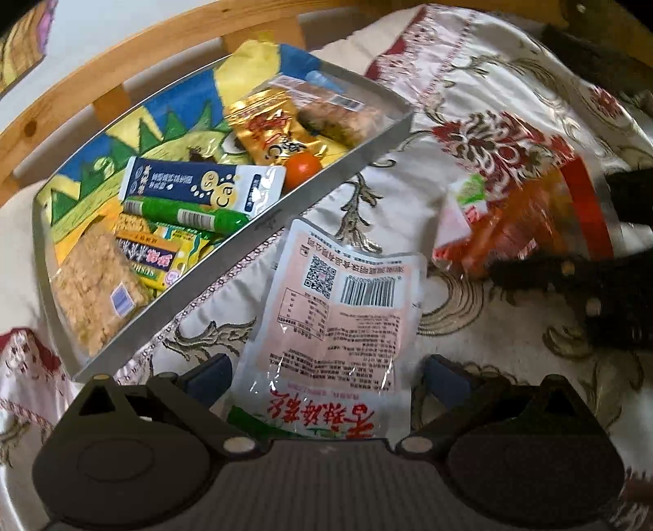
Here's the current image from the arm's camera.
Prompt: What is the depth value of the spot at pixel column 125, row 205?
Response: Approximately 8.5 in.

Prompt: camera to the grey metal tray located at column 253, row 236 distance pls
Response: Approximately 7.6 in.

Prompt: Is the pink-white pouch located at column 339, row 314 further back in the scene than the orange-red snack bag located at column 526, row 228? (yes/no)
Response: Yes.

Prompt: How far would I have to move to get from the pink-white pouch located at column 339, row 314 to the grey metal tray located at column 253, row 236 in a straight line?
Response: Approximately 3.1 in.

Prompt: Say which is more distant from the camera: the spot at pixel column 384, row 373 or the spot at pixel column 235, row 487.
Response: The spot at pixel column 384, row 373.

Prompt: Which sits closer to the camera, the spot at pixel column 104, row 338 or the spot at pixel column 555, row 258, in this frame?
Response: The spot at pixel column 555, row 258.

Prompt: Estimate the camera's range to the spot at pixel column 481, row 465.
Response: Approximately 1.9 in.

Prompt: distance from camera to the spot at pixel column 276, row 308?
Response: Approximately 6.0 in.

